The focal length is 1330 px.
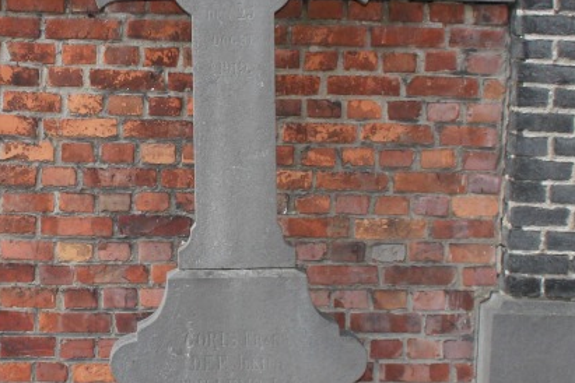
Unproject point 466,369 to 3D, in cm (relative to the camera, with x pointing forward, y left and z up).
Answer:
(457, -60, -60)

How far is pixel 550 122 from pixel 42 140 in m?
1.64

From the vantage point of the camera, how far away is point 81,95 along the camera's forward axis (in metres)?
4.23

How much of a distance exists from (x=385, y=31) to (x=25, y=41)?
1.17 metres

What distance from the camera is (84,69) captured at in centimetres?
422

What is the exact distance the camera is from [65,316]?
14.1 feet

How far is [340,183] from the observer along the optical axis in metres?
4.42

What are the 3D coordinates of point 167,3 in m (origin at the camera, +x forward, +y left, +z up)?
(4.24, 0.38, 0.60)

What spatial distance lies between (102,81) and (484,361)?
1.55m

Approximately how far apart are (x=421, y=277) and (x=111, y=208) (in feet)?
3.51

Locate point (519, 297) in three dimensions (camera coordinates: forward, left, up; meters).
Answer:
(4.45, -0.76, -0.35)

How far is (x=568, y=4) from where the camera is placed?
4.39m

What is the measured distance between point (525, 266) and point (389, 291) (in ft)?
1.47

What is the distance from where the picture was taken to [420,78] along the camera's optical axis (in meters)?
4.45

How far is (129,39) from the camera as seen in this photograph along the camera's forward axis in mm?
4245

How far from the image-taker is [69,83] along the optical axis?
13.8 ft

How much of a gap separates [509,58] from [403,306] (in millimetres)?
893

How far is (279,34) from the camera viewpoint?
4.35 metres
